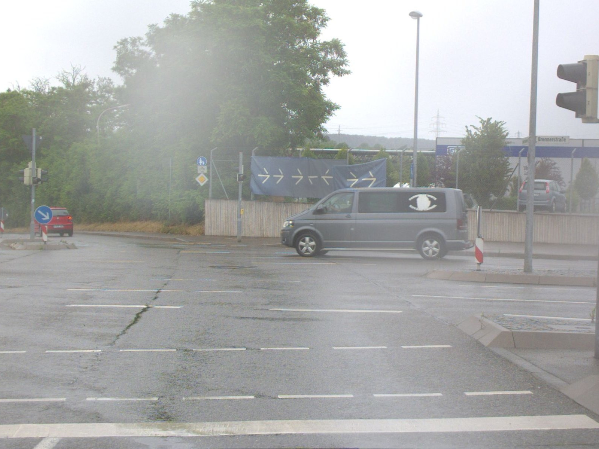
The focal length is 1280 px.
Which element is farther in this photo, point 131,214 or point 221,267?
point 131,214

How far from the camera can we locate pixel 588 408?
28.0 ft

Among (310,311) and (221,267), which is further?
(221,267)

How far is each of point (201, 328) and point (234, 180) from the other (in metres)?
39.7

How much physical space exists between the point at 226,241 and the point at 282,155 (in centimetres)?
967

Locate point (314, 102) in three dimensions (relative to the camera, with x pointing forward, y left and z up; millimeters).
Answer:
(55191, -630, 5207)

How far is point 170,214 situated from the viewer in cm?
6662

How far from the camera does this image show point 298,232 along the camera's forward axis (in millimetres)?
49583

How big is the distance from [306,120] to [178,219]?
10.9m

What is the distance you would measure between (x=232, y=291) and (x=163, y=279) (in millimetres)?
3590

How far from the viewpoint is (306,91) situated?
53.4 m

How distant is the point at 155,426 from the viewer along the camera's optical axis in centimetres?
874

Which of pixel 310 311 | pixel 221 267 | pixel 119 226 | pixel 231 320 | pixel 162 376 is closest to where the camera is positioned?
pixel 162 376

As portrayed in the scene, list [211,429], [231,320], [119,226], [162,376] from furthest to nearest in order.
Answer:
[119,226] → [231,320] → [162,376] → [211,429]

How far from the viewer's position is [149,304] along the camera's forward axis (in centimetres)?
1861

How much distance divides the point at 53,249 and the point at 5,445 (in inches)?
1286

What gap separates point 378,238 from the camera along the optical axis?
34953 mm

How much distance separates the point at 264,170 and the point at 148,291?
97.6 feet

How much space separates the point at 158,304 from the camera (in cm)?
1862

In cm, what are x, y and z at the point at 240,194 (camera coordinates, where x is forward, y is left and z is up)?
(5450, 251, 126)

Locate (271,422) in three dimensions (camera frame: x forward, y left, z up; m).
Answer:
(8.68, 0.19, -1.33)

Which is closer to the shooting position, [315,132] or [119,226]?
[315,132]

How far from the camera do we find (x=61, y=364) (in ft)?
38.2
